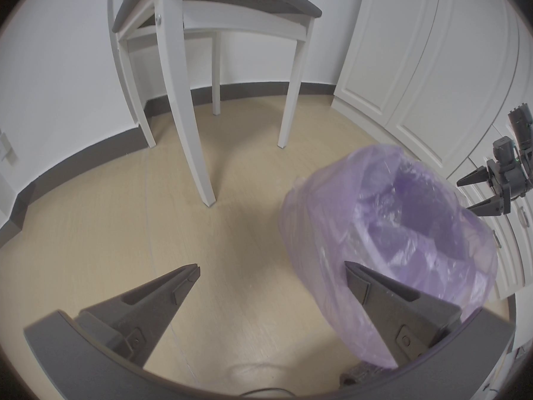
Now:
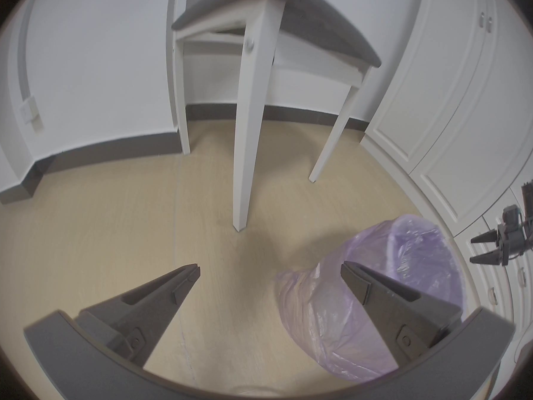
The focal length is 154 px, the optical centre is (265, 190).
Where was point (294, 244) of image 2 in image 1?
[268, 209]
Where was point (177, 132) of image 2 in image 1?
[139, 127]
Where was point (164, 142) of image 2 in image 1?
[128, 140]
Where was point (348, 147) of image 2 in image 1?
[320, 112]
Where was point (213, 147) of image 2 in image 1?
[177, 134]
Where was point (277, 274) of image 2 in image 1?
[254, 242]
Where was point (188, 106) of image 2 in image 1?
[148, 101]
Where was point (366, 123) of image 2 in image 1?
[333, 85]
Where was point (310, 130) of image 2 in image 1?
[277, 101]
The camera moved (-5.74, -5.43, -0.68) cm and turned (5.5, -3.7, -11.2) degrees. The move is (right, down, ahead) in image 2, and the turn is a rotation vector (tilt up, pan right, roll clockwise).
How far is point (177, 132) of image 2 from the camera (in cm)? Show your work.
Same point in image 1: (139, 127)
Lens distortion: too large to triangulate
Depth ≈ 47.2 cm
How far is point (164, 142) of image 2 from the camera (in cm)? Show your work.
Same point in image 1: (128, 140)
Lens distortion: too large to triangulate
Depth ≈ 47.9 cm
